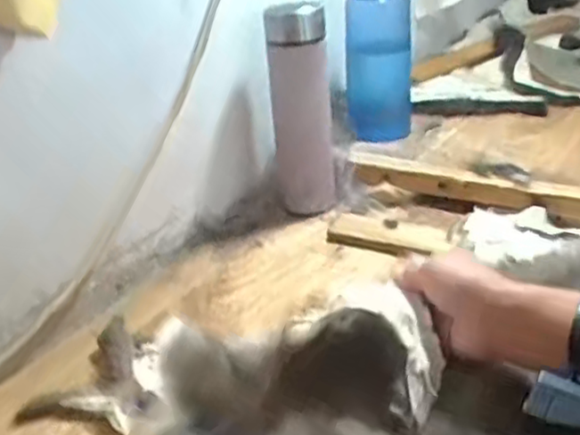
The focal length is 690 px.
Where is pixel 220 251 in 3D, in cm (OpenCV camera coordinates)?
(-7.2, 3.5, 71.1)

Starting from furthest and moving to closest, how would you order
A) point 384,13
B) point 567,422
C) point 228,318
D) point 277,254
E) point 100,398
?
point 384,13
point 277,254
point 228,318
point 100,398
point 567,422

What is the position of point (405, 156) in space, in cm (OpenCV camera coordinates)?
(13.3, -7.0, 78.7)

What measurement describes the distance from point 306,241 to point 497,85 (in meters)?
0.436

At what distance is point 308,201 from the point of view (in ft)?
2.542

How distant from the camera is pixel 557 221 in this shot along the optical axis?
2.215 feet

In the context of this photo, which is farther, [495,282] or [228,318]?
[228,318]

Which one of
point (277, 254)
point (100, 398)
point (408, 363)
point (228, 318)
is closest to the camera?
point (408, 363)

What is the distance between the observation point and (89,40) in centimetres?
67.1

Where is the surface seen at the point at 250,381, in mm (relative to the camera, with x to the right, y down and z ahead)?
(-25, 106, 444)

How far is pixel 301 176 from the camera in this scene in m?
0.766

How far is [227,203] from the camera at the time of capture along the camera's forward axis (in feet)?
2.577

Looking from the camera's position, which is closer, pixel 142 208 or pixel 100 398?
pixel 100 398

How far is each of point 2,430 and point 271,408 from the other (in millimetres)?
219

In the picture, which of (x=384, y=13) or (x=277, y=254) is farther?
(x=384, y=13)

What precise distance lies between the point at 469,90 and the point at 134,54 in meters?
0.491

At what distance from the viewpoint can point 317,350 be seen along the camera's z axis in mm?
441

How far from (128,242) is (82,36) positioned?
8.12 inches

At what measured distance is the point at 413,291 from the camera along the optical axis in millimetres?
491

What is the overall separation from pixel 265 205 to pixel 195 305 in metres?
0.191

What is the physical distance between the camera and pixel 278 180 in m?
0.773

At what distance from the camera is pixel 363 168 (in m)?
0.772

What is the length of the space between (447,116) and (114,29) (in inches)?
17.73
